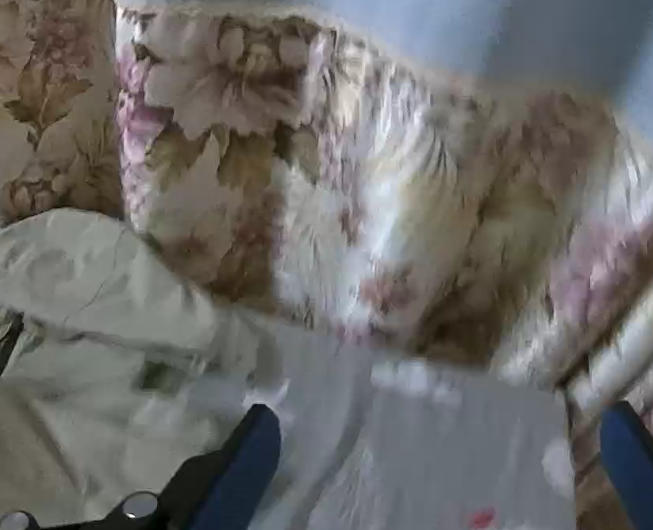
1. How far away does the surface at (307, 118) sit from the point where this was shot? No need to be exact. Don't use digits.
four hundred thirty-seven millimetres
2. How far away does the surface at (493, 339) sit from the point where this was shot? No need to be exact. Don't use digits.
five hundred thirty-four millimetres
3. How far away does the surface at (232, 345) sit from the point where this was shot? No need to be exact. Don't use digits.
four hundred sixteen millimetres
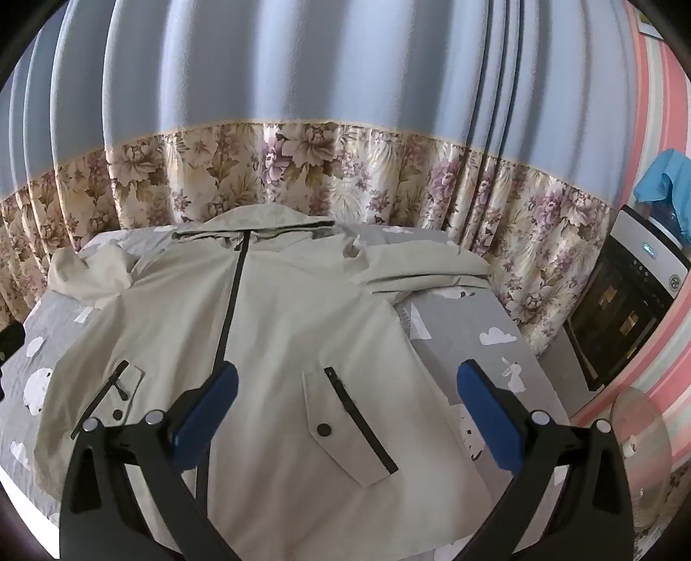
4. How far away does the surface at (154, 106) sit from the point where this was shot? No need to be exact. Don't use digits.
four hundred thirty-six millimetres
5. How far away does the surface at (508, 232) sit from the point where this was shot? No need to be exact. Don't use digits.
seven hundred sixty-three millimetres
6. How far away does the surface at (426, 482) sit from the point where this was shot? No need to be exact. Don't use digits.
two hundred nine millimetres
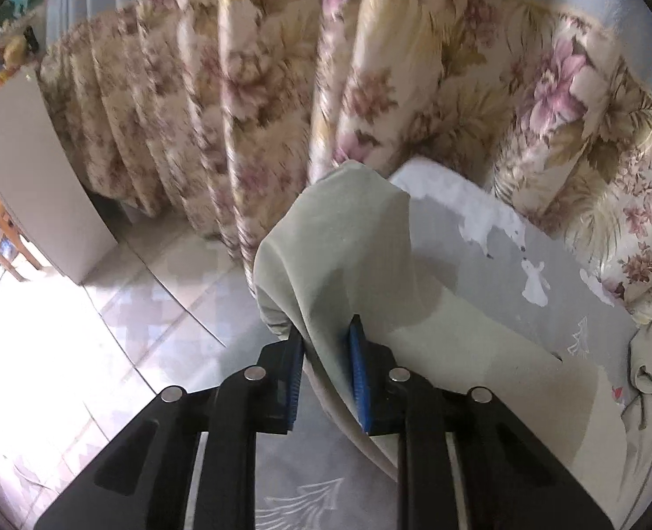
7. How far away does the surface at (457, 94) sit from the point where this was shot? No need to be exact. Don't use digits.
two hundred seventy-nine millimetres
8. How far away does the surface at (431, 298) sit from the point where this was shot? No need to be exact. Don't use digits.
one hundred seventy-three millimetres
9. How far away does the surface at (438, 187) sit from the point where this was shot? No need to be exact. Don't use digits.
two hundred sixty-two millimetres
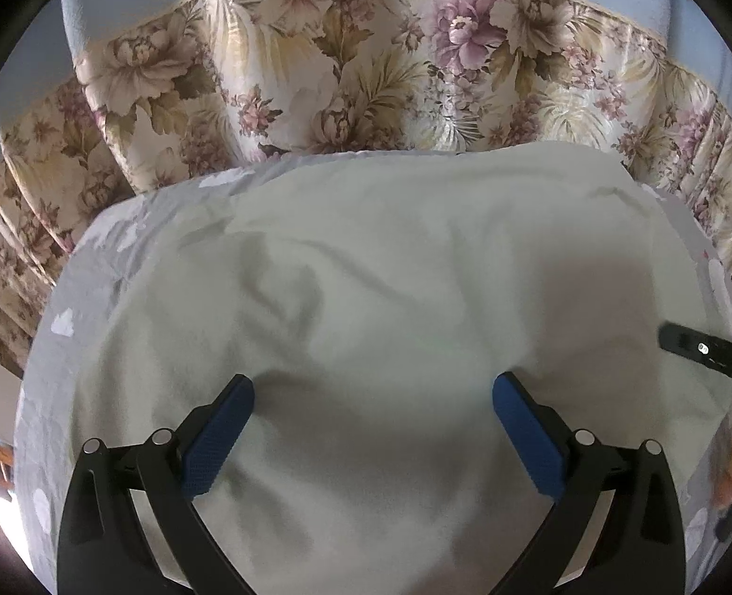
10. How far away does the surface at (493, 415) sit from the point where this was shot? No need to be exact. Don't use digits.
ninety-nine millimetres
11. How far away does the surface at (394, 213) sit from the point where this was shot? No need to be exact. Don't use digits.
one hundred thirty-seven millimetres
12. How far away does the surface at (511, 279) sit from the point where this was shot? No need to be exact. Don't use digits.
one hundred sixteen millimetres
